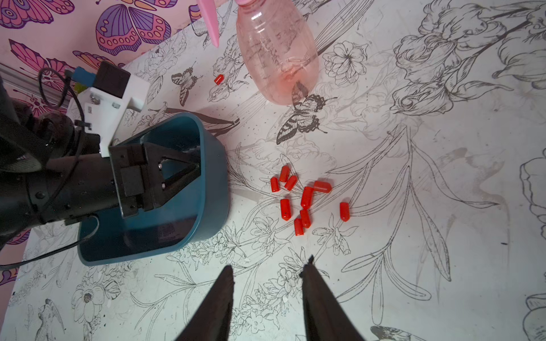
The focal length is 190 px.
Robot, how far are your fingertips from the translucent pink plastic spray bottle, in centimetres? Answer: 19.2 cm.
